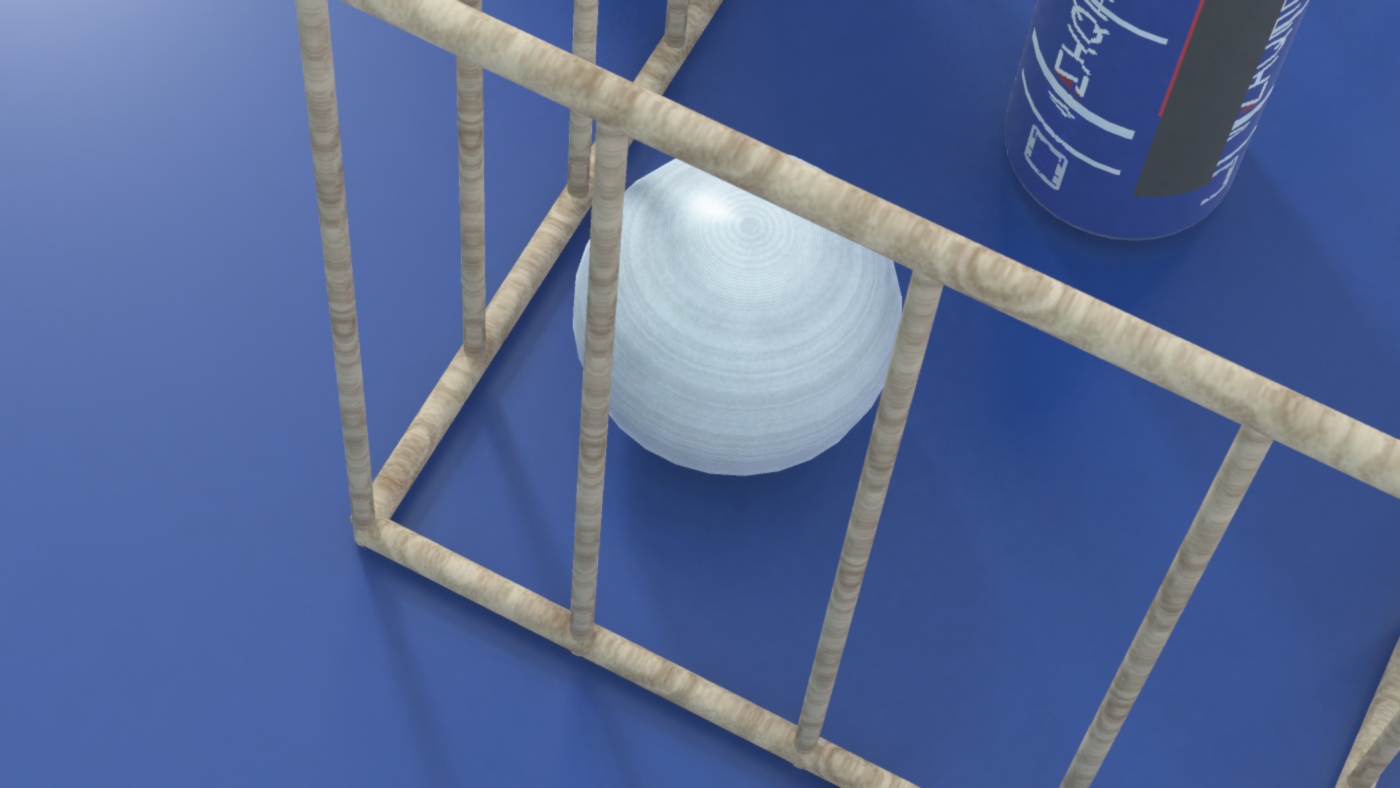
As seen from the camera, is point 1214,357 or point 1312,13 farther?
point 1312,13

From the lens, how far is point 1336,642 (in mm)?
578

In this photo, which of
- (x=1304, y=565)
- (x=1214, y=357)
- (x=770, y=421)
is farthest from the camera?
(x=1304, y=565)

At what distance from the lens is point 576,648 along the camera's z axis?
22.07 inches

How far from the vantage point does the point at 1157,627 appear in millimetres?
438

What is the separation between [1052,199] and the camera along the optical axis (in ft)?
2.015

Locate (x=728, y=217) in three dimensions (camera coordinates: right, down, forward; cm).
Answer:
(0.5, -3.4, 54.0)

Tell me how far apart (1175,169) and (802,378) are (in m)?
0.106

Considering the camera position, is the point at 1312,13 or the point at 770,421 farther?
the point at 1312,13

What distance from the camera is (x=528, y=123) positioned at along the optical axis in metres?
0.626

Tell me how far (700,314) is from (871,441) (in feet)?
0.346

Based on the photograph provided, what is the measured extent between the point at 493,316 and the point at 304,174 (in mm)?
59

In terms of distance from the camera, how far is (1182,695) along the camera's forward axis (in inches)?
22.46

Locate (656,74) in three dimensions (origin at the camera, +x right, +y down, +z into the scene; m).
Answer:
(-0.010, -0.071, 0.625)

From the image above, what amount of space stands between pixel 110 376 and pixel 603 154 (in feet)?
0.718

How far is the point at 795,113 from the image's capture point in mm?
632

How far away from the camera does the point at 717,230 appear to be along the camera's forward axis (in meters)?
0.538
